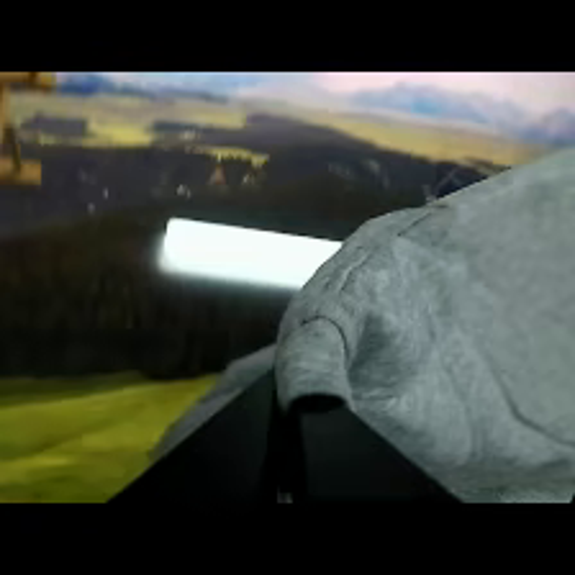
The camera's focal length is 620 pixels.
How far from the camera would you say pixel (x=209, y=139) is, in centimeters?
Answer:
57.1 centimeters
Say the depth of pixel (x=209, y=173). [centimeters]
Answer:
56.1 centimeters
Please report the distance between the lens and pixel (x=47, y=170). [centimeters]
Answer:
51.7 centimeters
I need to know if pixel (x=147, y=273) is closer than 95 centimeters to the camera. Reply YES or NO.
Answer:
YES
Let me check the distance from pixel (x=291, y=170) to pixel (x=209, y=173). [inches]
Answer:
3.2 inches
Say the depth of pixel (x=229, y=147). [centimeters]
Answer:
57.5 centimeters
